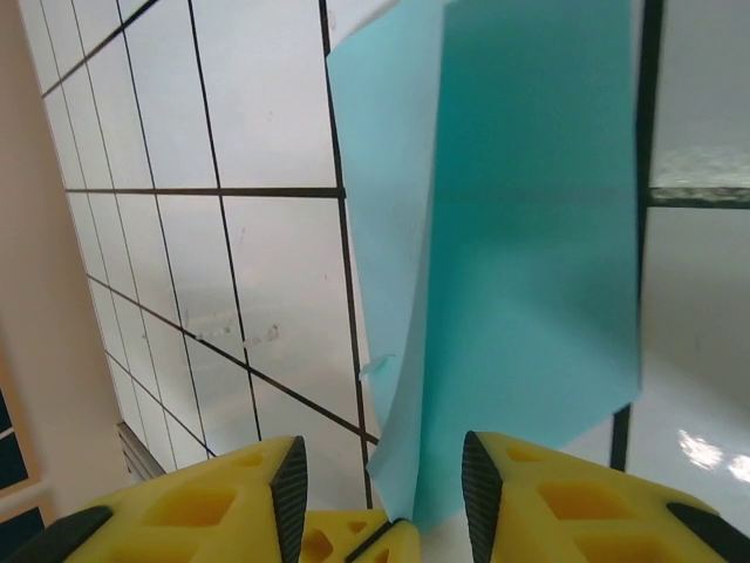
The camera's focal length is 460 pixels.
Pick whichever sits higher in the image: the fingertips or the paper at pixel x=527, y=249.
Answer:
The paper at pixel x=527, y=249.
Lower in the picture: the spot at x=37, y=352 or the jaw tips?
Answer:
The jaw tips.
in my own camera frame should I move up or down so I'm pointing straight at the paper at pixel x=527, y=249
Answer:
up
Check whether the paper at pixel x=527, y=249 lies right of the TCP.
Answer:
Yes.
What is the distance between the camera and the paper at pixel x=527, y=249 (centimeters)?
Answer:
11.8
